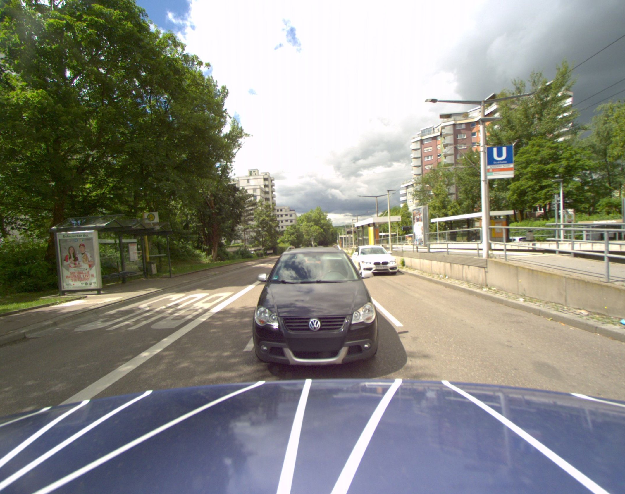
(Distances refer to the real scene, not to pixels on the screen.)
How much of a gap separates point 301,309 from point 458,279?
7665 millimetres

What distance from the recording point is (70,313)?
6.84 meters

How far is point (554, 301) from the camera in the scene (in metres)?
5.45

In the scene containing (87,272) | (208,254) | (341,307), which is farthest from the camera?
(208,254)

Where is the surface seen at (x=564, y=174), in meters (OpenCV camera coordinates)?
(36.47, -10.42, 39.10)

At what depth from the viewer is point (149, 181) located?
12.4m

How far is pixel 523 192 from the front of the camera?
4077 cm

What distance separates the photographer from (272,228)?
4500 centimetres

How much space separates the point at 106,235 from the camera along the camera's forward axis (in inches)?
408

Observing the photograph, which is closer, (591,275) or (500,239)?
(591,275)

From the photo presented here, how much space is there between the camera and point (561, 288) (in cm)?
528

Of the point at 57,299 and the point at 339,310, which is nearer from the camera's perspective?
the point at 339,310

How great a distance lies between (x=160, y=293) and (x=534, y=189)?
48586 millimetres

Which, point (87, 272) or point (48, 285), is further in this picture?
point (48, 285)

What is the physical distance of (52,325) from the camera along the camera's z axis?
5.79 meters

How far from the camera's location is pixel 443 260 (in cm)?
1019

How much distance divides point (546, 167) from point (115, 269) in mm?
49291

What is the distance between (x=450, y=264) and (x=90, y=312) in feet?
36.5

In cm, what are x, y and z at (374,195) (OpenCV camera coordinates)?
(1057, -879, 4611)

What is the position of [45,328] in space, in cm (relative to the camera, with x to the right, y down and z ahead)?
(-579, 175, 568)

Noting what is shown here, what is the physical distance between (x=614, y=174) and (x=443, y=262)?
5517 cm

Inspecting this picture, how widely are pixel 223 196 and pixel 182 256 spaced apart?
7221 mm

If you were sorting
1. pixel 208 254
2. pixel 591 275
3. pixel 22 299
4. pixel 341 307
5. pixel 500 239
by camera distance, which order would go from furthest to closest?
pixel 208 254 > pixel 500 239 > pixel 22 299 > pixel 591 275 > pixel 341 307
